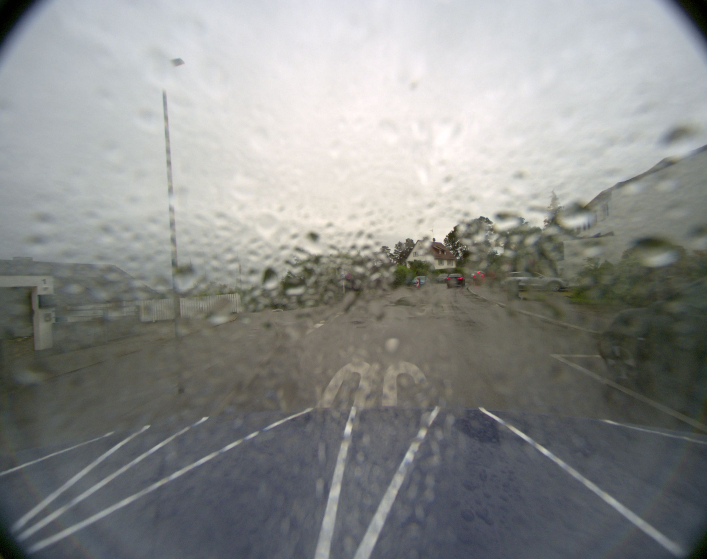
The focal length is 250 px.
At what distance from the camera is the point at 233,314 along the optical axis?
13.2 metres

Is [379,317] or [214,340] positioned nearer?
[214,340]

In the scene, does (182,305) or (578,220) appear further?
(578,220)

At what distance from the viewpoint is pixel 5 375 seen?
155 inches

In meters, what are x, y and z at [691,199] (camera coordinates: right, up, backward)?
(23.64, 5.81, -17.46)

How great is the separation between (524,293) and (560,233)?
12603mm

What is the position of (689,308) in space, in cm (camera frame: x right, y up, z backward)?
(354, -28, -262)

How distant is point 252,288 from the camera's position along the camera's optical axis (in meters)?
29.4

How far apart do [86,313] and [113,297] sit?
7.59m

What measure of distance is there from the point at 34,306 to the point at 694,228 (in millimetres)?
35340

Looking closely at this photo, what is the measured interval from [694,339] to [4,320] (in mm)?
14073

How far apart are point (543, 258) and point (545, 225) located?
4.65m

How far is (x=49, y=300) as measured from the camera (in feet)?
25.5

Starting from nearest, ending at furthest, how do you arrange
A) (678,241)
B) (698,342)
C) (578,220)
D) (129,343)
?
(698,342), (129,343), (678,241), (578,220)

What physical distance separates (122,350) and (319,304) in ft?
63.5

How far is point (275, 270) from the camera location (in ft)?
254

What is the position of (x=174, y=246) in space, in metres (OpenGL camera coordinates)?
(-5.19, 1.04, -7.13)

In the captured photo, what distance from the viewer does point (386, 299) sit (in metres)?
19.3

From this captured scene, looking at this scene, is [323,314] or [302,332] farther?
[323,314]

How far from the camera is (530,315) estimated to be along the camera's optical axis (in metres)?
9.47

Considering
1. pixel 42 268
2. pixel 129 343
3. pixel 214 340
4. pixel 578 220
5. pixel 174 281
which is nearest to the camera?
pixel 174 281

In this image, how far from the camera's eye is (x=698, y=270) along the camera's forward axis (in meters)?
4.84

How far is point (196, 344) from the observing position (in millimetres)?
7042
